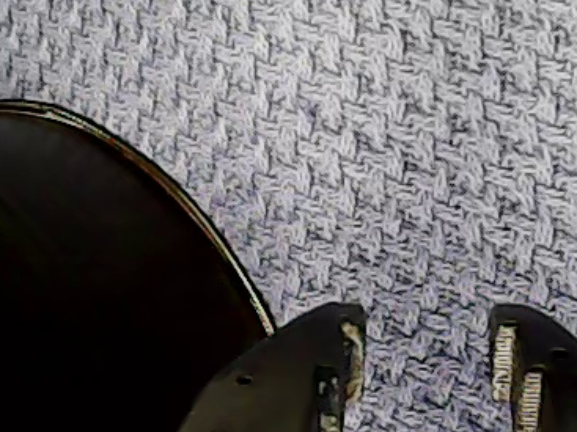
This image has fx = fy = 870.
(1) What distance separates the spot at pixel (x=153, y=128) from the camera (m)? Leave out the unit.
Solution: 0.175
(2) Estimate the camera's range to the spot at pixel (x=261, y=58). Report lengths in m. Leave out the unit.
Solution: 0.161
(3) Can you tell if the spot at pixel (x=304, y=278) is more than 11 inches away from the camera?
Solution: no
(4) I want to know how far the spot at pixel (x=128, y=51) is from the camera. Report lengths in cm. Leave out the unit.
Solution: 17.2
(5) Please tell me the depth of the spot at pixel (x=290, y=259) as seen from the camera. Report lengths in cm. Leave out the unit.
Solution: 17.1
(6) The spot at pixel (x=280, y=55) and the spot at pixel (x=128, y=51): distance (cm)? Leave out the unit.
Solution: 3.5
